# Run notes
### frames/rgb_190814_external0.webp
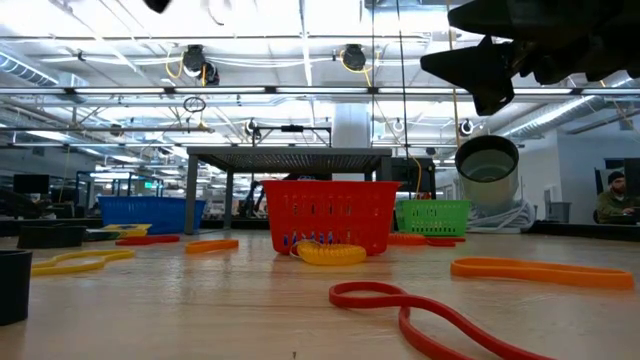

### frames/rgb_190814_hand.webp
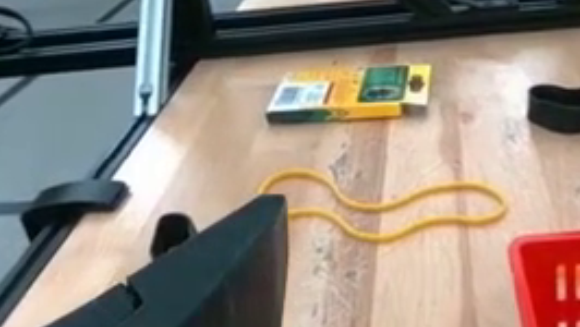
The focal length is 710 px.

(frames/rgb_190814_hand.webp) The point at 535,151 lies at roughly 42.4 centimeters from the camera.
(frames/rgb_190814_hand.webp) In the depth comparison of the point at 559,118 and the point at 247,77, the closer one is the point at 559,118.
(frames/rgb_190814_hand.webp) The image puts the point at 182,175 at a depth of 48.0 centimeters.
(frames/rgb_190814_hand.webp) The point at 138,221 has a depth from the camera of 43.8 centimeters.
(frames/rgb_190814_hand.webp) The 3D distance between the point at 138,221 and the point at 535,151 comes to 24.4 centimeters.
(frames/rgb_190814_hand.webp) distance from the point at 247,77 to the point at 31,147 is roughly 215.8 centimeters
